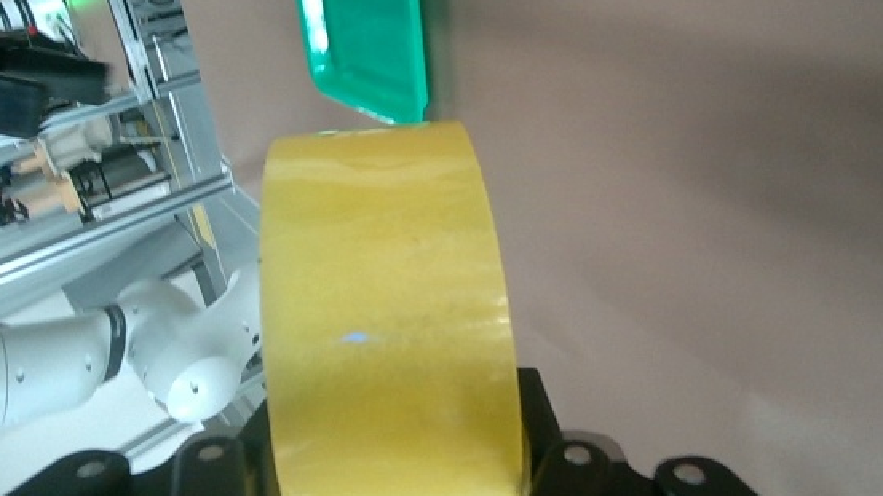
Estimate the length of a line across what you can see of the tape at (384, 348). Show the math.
True size ≈ 5.1 cm
Edges: (264, 354), (509, 320)
Size in the image = √((509 − 264)² + (354 − 320)²) = 247 px
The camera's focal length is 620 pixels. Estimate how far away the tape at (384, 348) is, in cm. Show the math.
Depth = focal length × true size ÷ size in the image = 620 × 5.1 ÷ 247 = 12.8 cm
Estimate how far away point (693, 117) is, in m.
0.51
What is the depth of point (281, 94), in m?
1.11
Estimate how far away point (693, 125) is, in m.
0.51
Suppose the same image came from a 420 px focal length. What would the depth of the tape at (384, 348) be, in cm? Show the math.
Depth = focal length × true size ÷ size in the image = 420 × 5.1 ÷ 247 = 8.7 cm
